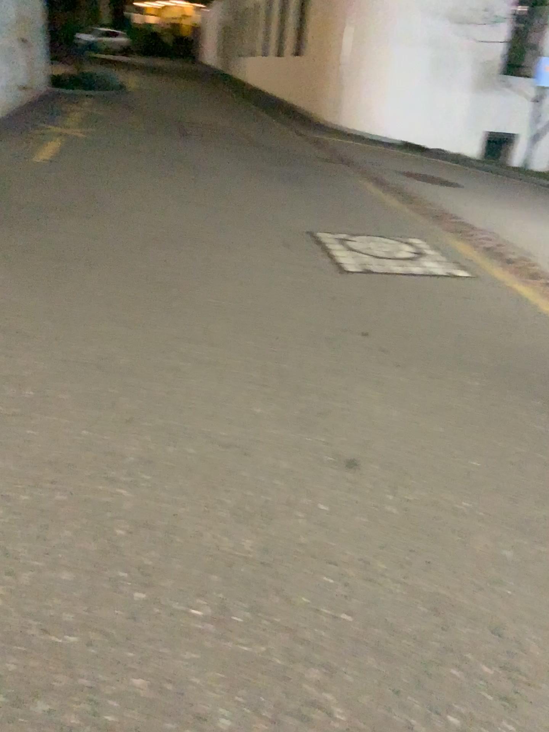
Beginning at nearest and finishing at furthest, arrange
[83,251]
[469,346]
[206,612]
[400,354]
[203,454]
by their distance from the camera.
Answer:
[206,612], [203,454], [400,354], [469,346], [83,251]

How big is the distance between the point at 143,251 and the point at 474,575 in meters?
3.19

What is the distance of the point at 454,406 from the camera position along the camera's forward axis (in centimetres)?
291

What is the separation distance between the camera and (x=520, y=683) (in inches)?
62.4

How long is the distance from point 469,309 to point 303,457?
2.30 m

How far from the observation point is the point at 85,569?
1728 millimetres

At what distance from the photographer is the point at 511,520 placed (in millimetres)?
2195

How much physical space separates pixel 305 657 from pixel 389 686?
0.22m

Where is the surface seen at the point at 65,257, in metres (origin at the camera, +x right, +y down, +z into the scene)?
(-1.36, -0.66, 3.99)

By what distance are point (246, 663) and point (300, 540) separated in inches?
19.1

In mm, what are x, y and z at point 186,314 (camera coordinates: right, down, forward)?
(-497, -247, 3453)

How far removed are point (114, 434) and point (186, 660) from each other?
39.7 inches

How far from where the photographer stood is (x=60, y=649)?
4.91 ft

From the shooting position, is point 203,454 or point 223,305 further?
point 223,305

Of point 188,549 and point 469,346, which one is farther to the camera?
point 469,346

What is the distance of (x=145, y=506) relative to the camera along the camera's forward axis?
6.56 feet

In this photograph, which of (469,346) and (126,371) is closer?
(126,371)

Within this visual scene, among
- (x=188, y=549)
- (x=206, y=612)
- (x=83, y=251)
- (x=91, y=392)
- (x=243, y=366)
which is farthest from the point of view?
(x=83, y=251)

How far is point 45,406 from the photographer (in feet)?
8.00

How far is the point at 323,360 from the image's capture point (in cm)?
317

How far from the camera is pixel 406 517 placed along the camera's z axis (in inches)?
83.9

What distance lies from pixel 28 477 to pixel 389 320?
2.42 meters

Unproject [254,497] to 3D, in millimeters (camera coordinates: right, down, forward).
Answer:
(-66, 486, 2119)
